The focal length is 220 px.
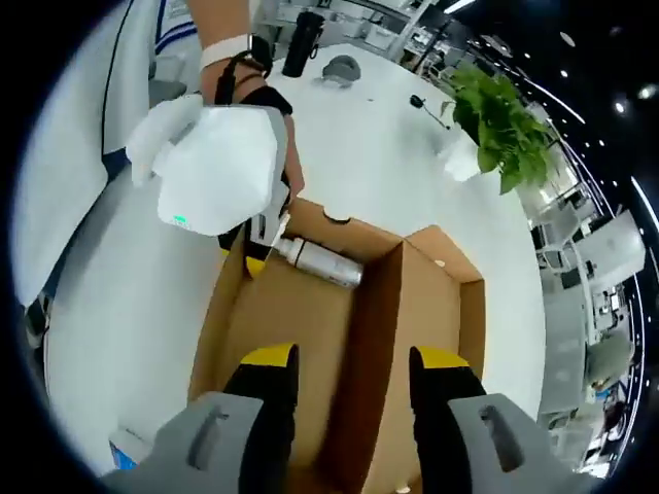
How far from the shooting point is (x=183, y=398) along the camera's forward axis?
0.151 metres

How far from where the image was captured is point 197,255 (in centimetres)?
22.6

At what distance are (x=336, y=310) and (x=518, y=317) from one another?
531 mm

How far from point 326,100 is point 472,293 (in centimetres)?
55.6

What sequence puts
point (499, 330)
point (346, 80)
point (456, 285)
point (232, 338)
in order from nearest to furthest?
1. point (232, 338)
2. point (456, 285)
3. point (499, 330)
4. point (346, 80)

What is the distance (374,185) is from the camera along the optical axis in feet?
1.268

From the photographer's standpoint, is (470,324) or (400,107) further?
(400,107)

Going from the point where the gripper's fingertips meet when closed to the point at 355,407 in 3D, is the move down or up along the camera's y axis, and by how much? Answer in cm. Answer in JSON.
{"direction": "down", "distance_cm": 10.0}

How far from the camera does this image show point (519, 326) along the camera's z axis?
419mm

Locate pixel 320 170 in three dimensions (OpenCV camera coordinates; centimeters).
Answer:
(-3.6, -14.0, 35.2)

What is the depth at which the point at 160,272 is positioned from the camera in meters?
0.197

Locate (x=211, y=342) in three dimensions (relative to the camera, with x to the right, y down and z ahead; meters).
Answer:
(-0.114, 0.079, 0.153)

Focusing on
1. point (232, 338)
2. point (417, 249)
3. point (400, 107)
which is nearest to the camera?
point (232, 338)

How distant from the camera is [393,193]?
398mm

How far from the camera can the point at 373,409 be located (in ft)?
0.520

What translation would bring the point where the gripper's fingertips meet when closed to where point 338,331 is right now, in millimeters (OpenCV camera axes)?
(-16, 40, 121)

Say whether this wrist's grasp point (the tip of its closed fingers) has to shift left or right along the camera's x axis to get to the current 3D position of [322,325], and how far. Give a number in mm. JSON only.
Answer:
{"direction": "left", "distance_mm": 34}

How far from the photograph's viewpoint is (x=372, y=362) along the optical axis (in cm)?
19.4

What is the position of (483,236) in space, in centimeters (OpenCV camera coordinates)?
(37.1, -4.2, 48.4)

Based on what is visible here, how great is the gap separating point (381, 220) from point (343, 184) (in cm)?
8.9

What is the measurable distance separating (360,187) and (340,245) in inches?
6.30

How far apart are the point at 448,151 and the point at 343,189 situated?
13.69 inches

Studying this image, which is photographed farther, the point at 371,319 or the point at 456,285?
the point at 456,285

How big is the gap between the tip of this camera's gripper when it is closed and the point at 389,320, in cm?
7.9

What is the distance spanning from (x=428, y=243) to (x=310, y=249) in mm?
136

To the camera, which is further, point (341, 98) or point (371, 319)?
point (341, 98)

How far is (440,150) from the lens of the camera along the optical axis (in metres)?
0.510
